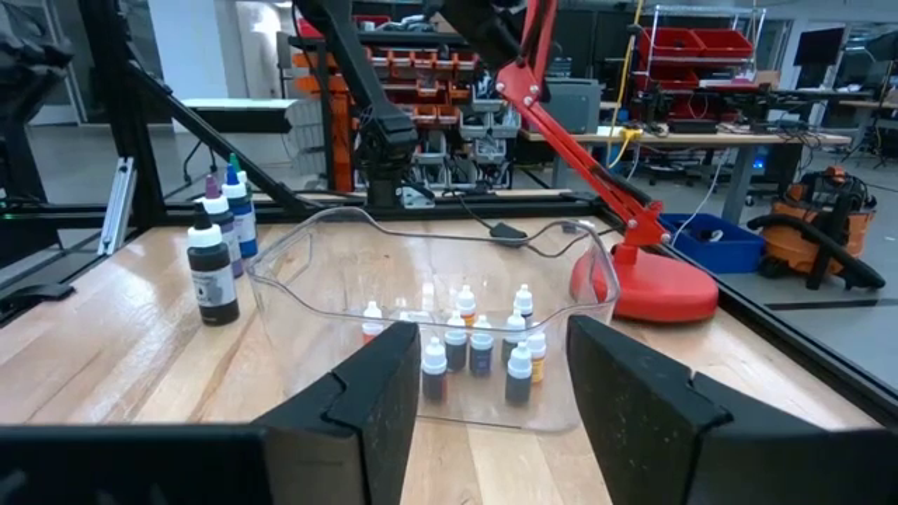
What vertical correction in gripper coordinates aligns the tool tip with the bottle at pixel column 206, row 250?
3.4 in down
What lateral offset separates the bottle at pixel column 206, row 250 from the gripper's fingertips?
9.3 in left
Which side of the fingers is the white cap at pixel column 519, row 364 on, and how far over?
1.3 in right
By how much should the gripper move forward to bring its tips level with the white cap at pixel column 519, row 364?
6.0 in
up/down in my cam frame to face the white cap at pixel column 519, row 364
down
